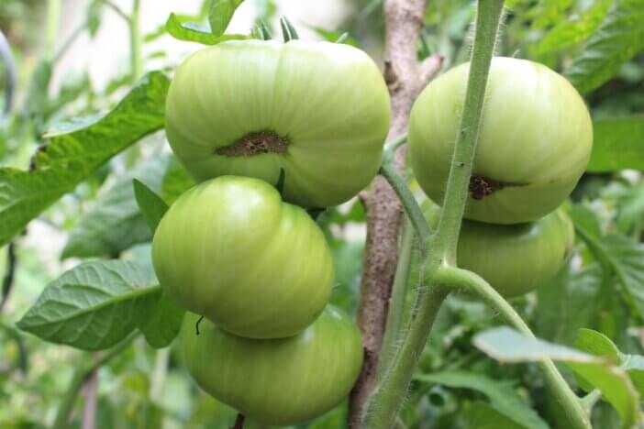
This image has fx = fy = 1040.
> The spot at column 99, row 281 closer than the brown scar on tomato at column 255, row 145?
no
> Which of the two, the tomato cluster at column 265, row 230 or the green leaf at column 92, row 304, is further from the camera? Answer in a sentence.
The green leaf is the farther one.
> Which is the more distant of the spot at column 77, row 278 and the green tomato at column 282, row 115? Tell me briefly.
the spot at column 77, row 278
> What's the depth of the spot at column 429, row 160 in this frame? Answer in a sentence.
It's roughly 42.4 centimeters from the lens.
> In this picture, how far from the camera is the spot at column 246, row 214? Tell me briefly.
38.6 centimeters or so.
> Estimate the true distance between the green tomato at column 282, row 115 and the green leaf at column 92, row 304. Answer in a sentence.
The distance is about 14.7 centimeters.
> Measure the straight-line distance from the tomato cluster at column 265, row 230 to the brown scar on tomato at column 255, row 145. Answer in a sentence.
It comes to 4.2 centimeters.
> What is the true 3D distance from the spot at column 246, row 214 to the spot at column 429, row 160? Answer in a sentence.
The distance is about 8.4 centimeters.
